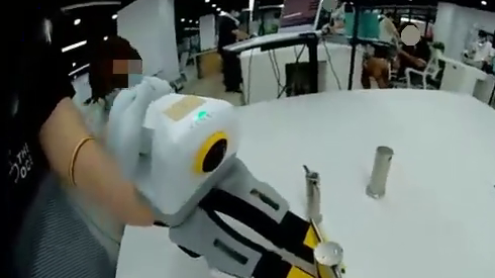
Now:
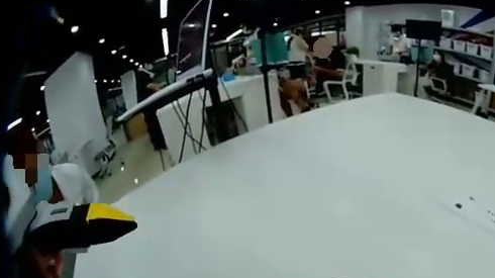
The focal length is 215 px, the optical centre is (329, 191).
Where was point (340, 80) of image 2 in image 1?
[422, 71]
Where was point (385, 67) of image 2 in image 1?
[466, 70]
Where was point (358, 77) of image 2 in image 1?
[438, 72]
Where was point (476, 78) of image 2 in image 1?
out of view
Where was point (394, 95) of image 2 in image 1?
[470, 98]
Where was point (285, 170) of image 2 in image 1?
[374, 125]
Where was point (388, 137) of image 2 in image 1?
[457, 127]
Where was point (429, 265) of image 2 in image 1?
[467, 213]
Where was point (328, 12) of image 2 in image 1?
[420, 2]
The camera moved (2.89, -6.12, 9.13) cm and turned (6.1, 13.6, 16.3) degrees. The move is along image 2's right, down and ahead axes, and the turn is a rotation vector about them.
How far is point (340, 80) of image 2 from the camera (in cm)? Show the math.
Match in image 1: (422, 71)
Lens distortion: too large to triangulate
Estimated depth ≈ 208.0 cm
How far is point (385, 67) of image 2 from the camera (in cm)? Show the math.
Match in image 1: (466, 70)
Lens distortion: too large to triangulate
Estimated depth ≈ 271.5 cm
